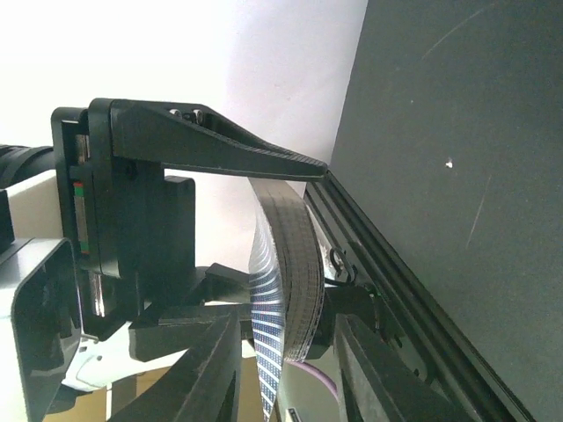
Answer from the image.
Are the camera and the point at [365, 396] separated by more than 3 centimeters? Answer yes or no.
=> Yes
Tell me the distance between the point at [365, 396] and the point at [244, 95]. Report lengths in centimeters.
=> 52.9
Give me the depth of the point at [244, 95]. Report lengths in centimeters.
=> 53.9
